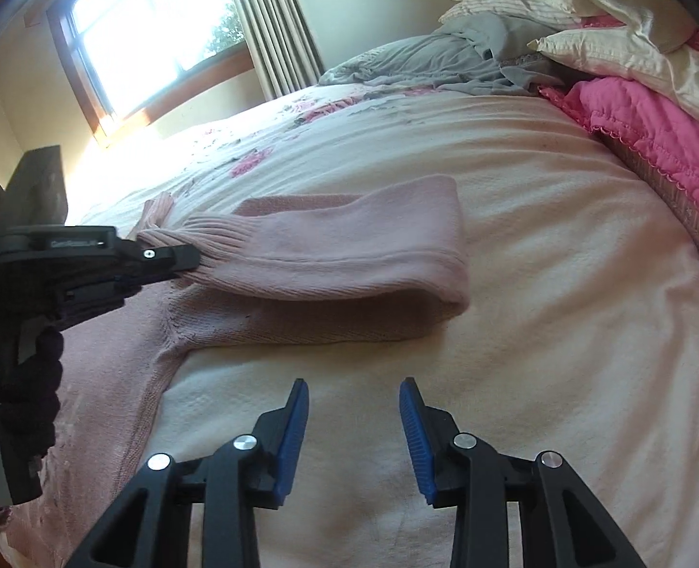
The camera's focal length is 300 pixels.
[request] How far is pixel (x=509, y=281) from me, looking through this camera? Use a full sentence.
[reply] Pixel (x=509, y=281) appears at a camera distance of 16.9 centimetres.
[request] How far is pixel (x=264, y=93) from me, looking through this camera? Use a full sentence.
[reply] Pixel (x=264, y=93) appears at a camera distance of 134.2 centimetres.
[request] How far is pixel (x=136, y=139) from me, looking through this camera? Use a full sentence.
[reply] Pixel (x=136, y=139) appears at a camera distance of 150.5 centimetres.
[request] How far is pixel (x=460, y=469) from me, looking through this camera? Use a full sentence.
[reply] Pixel (x=460, y=469) appears at a camera distance of 6.5 centimetres.
